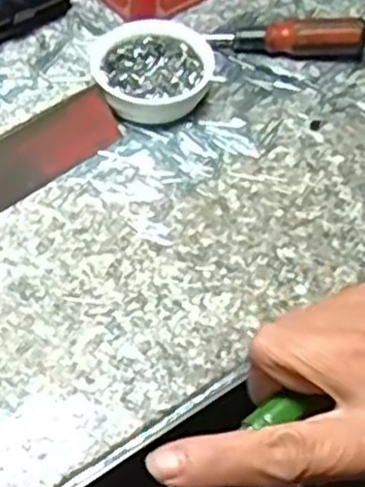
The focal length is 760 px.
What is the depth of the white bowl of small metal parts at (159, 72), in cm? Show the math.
Edge pixels: (89, 72), (214, 72)
Actual size ≈ 7.7 cm
Size in the image = 214 - 89 = 125 px
Distance from the camera = focal length × actual size / size in the image = 760 × 7.7 / 125 = 46.8 cm
